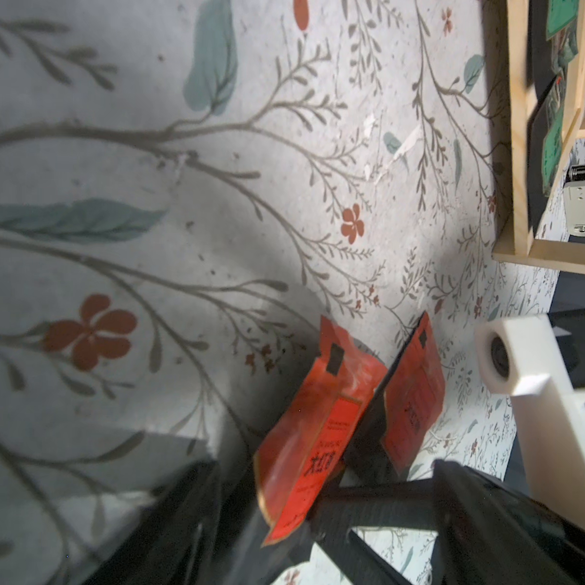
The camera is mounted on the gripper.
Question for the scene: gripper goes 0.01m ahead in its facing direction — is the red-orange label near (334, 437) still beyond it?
Yes
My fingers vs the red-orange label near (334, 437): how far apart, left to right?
Right: 0.004m
